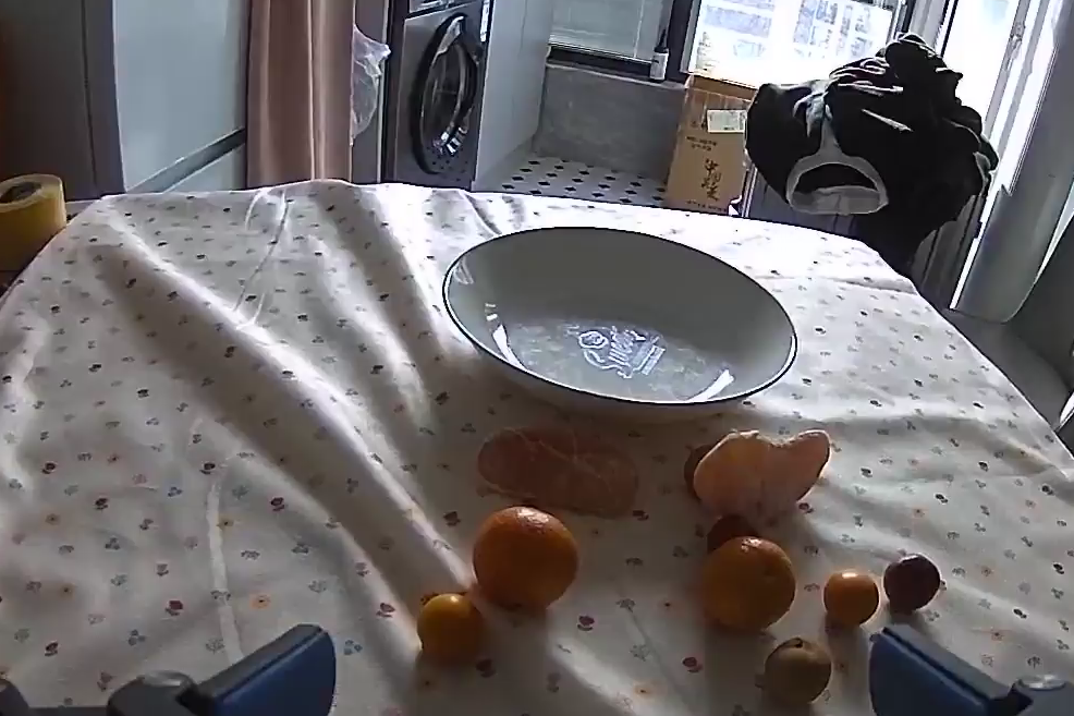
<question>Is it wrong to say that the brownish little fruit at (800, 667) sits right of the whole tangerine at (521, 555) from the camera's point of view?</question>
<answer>no</answer>
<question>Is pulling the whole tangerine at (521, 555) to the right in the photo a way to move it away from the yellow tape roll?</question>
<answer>yes</answer>
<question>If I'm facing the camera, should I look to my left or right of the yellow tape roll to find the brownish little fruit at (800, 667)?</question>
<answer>left</answer>
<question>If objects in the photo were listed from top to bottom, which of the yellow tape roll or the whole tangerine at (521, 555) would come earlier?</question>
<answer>the yellow tape roll</answer>
